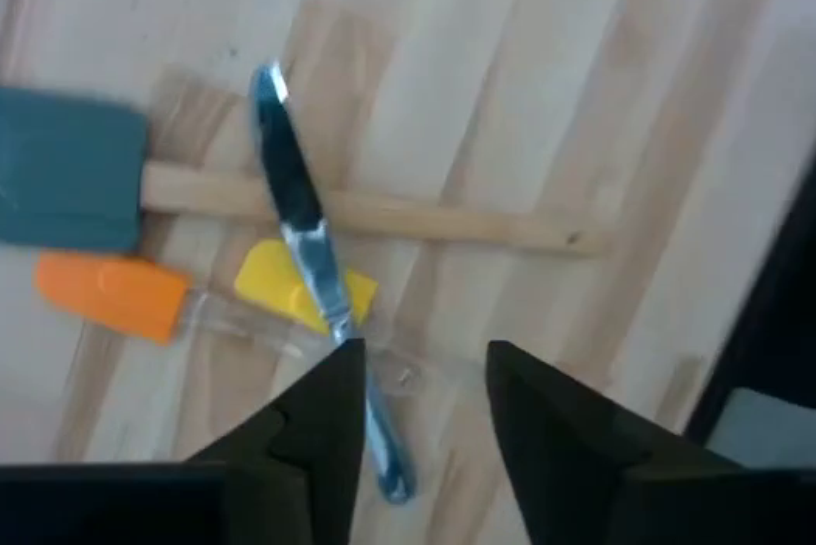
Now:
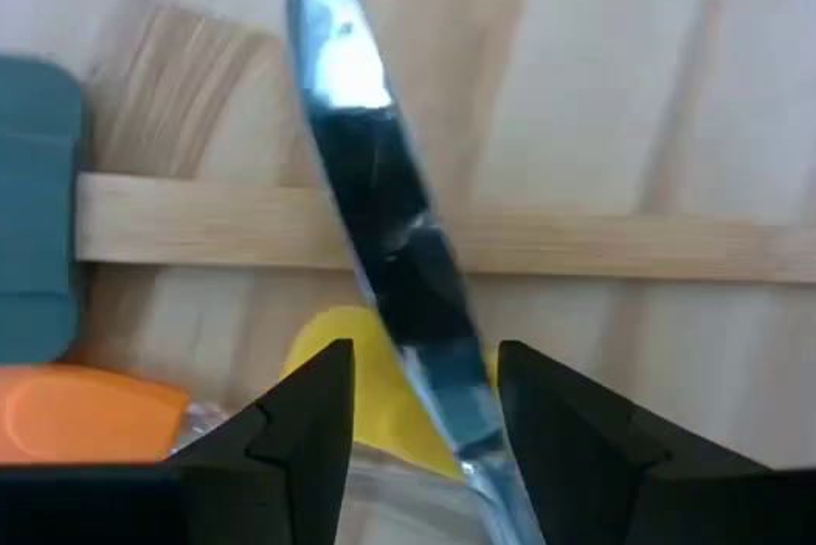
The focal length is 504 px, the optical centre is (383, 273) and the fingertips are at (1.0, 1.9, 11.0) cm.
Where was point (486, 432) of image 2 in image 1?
[340, 305]
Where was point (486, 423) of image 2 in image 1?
[340, 300]
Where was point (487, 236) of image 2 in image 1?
[354, 210]
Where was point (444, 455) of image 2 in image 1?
[318, 318]
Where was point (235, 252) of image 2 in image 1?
[218, 209]
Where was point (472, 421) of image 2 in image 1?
[333, 297]
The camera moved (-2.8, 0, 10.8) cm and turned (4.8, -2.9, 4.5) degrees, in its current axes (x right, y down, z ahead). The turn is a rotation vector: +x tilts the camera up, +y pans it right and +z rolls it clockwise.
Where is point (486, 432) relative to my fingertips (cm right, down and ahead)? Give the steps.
In image 1: (340, 305)
Lens distortion: small
Corrected for the turn = (340, 305) rotated by (-4.8, 2.9, -4.5) degrees = (370, 350)
Parallax in x = 370 - 486 = -116 px
Pixels from centre = 370 - 383 = -13 px
Depth = (focal length × move right - pixels from centre × move ahead) / parallax = (504 × (-2.8) - (-13) × 10.8) / (-116) = (-1411.2 - (-140.4)) / (-116) = -1270.8 / (-116) = 11.0 cm
Right of the camera = (x - centre x) × depth / focal length = (486 - 383) × 11.0 / 504 = 2.2 cm
Down from the camera = (y - centre y) × depth / focal length = (432 - 273) × 11.0 / 504 = 3.5 cm
From the fingertips = (right, down, depth) - fingertips = (2.2, 3.5, 11.0) - (1.0, 1.9, 11.0) = (1.2, 1.6, 0.0) cm
Between the fingers? maybe
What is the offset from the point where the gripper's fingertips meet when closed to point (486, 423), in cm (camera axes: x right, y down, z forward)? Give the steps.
In image 1: (340, 300)
Lens distortion: small
Corrected for the turn = (340, 300) rotated by (-4.8, 2.9, -4.5) degrees = (369, 345)
Parallax in x = 369 - 486 = -117 px
Pixels from centre = 369 - 383 = -14 px
Depth = (focal length × move right - pixels from centre × move ahead) / parallax = (504 × (-2.8) - (-14) × 10.8) / (-117) = (-1411.2 - (-151.2)) / (-117) = -1260 / (-117) = 10.8 cm
Right of the camera = (x - centre x) × depth / focal length = (486 - 383) × 10.8 / 504 = 2.2 cm
Down from the camera = (y - centre y) × depth / focal length = (423 - 273) × 10.8 / 504 = 3.2 cm
From the fingertips = (right, down, depth) - fingertips = (2.2, 3.2, 10.8) - (1.0, 1.9, 11.0) = (1.2, 1.3, -0.2) cm
Between the fingers? maybe
